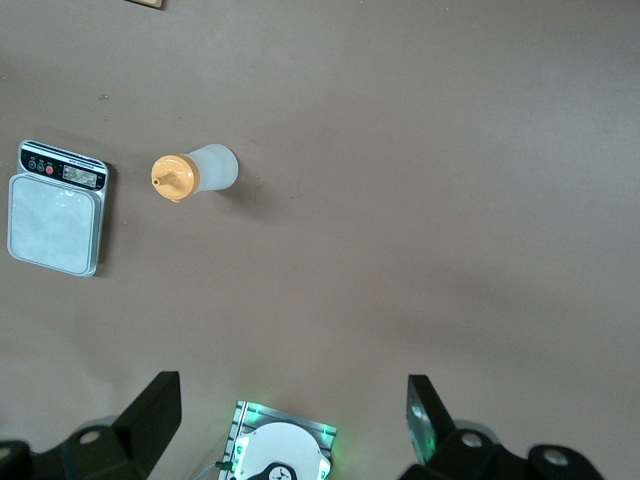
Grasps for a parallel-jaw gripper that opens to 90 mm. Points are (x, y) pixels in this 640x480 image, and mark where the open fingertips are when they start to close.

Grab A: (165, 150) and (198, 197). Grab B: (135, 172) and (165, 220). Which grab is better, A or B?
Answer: A

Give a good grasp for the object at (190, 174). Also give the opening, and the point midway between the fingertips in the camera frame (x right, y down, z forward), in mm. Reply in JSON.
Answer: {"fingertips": [[172, 145], [191, 206]], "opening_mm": 76, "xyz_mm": [-171, -79, 469]}

